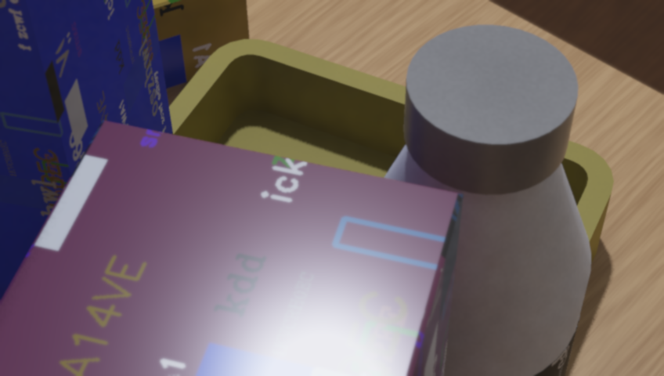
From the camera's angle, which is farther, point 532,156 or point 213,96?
point 213,96

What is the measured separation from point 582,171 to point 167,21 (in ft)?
0.481

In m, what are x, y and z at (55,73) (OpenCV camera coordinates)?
(-0.050, -0.021, 0.223)

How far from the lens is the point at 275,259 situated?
0.184 m

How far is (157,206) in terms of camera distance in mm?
192

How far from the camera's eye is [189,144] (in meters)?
0.200

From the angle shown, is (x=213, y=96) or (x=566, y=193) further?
(x=213, y=96)

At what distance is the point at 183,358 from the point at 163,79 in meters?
0.126

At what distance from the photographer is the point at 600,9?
1.866 meters

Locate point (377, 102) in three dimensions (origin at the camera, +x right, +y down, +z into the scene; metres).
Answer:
(0.015, -0.028, 0.392)

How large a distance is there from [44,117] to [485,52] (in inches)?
3.24

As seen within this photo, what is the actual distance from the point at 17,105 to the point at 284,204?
0.064m

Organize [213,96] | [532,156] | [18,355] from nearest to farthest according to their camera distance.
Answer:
1. [18,355]
2. [532,156]
3. [213,96]

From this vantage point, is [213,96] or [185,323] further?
[213,96]

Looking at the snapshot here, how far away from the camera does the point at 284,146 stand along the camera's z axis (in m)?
0.410

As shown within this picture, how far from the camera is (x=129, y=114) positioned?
10.52 inches

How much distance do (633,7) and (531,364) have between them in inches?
67.20

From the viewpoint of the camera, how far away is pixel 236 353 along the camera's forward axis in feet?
0.569

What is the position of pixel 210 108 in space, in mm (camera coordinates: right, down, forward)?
(-40, -26, 398)

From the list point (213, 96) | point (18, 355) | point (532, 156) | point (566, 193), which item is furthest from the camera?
point (213, 96)

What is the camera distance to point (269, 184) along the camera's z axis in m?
0.194

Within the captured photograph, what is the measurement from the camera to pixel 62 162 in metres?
0.236

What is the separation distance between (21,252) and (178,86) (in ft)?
0.587
